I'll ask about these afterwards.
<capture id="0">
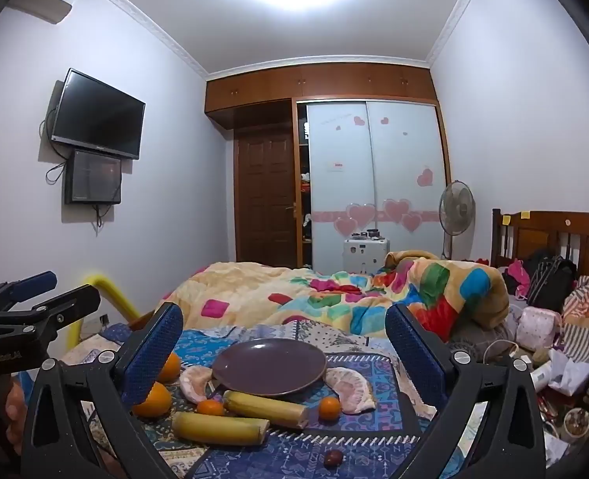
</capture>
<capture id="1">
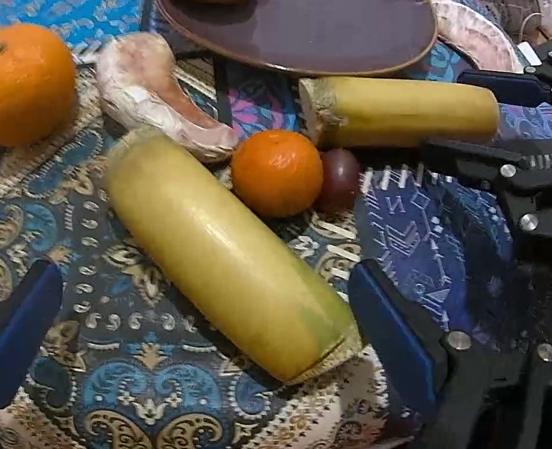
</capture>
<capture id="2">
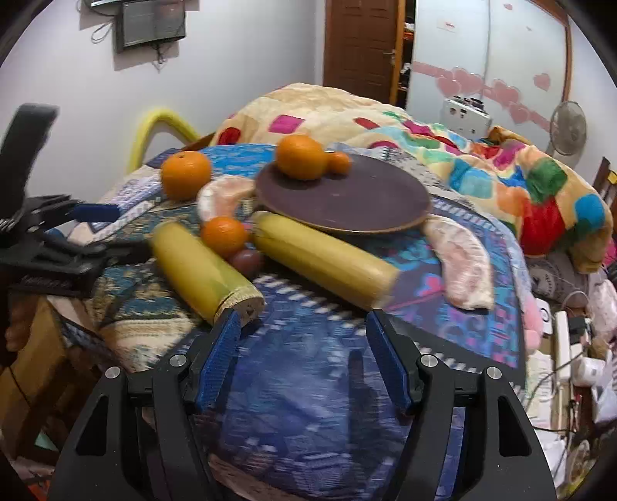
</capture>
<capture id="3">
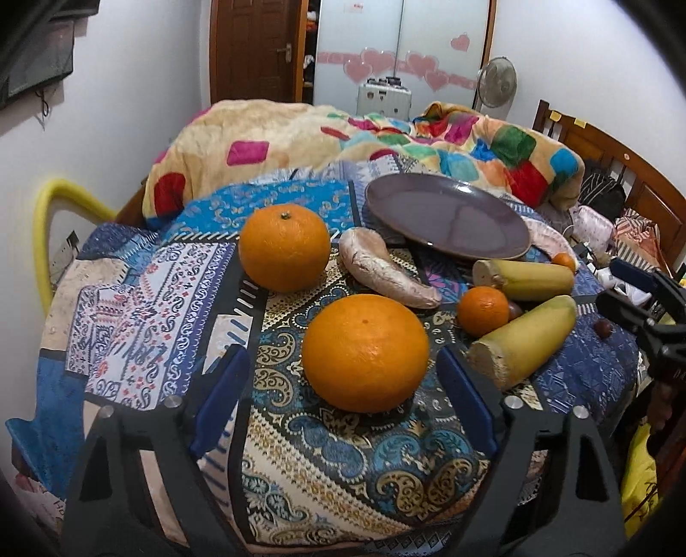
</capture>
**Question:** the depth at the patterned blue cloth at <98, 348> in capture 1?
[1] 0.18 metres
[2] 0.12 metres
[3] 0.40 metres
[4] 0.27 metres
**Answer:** [2]

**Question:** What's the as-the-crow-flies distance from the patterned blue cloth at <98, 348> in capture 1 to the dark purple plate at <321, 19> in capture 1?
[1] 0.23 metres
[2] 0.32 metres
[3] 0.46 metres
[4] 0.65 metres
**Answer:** [1]

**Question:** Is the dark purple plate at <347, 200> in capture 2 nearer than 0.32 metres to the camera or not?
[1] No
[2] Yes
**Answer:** [2]

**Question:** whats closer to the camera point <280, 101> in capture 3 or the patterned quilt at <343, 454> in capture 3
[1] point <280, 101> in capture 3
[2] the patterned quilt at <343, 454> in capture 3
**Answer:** [2]

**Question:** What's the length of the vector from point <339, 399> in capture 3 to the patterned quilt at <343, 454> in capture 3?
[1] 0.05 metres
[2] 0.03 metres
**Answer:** [2]

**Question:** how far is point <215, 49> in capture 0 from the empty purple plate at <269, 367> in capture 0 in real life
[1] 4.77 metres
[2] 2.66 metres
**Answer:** [2]

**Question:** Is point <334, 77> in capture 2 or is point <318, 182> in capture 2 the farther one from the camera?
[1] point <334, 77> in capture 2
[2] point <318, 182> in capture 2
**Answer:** [1]

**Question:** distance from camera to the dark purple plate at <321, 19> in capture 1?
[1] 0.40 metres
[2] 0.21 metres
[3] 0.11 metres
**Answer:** [2]

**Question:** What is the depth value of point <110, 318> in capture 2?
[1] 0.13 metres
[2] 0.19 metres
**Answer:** [1]

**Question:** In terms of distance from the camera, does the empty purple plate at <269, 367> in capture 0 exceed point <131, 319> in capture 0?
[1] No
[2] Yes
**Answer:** [1]

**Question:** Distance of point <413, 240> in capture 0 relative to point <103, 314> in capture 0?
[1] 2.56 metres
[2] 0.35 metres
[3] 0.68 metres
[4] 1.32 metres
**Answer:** [1]

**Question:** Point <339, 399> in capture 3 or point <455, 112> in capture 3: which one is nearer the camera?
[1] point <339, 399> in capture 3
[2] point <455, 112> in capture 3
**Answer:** [1]

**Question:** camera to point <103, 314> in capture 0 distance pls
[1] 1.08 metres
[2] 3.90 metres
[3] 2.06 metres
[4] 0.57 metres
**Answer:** [1]

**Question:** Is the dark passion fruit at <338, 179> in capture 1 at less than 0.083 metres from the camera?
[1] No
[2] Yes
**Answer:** [1]

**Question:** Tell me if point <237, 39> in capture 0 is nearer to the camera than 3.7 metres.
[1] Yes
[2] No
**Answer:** [1]

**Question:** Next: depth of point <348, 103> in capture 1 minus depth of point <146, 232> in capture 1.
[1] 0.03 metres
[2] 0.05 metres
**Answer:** [1]

